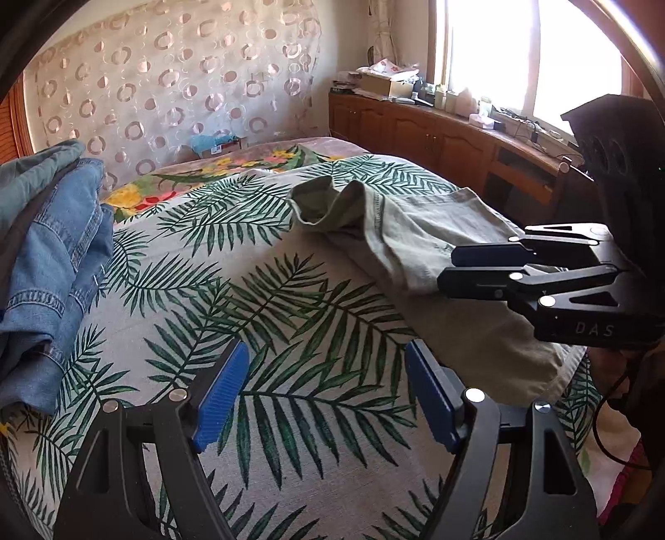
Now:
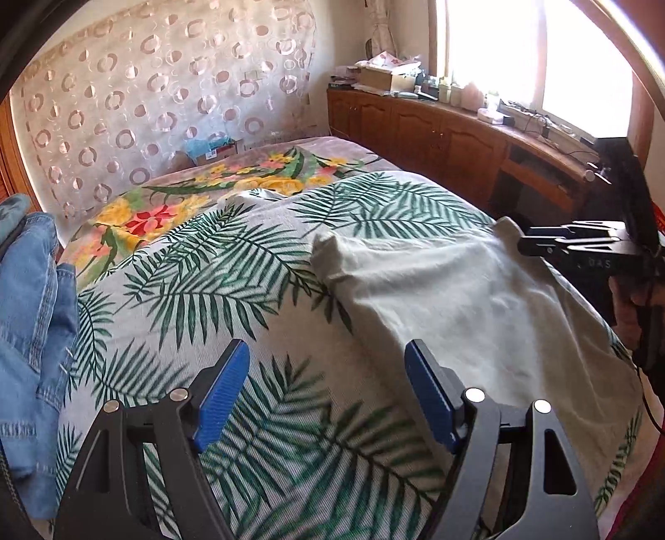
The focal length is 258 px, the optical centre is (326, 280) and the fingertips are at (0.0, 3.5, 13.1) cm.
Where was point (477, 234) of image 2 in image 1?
[445, 197]
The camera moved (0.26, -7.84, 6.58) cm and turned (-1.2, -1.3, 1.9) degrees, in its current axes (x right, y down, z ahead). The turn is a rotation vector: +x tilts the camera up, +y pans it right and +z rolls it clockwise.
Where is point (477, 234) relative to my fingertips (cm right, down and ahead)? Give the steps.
Same point in image 1: (445, 197)
Lens distortion: too large to triangulate
Estimated depth ~ 23.2 cm
Right of the camera ~ 15.6 cm
Down from the camera ~ -4.9 cm
From the fingertips = (right, down, depth) - fingertips = (15.6, -4.9, 23.2) - (0.0, 3.5, 13.1) = (15.6, -8.4, 10.1) cm
Would closing now pinch that exact spot? no
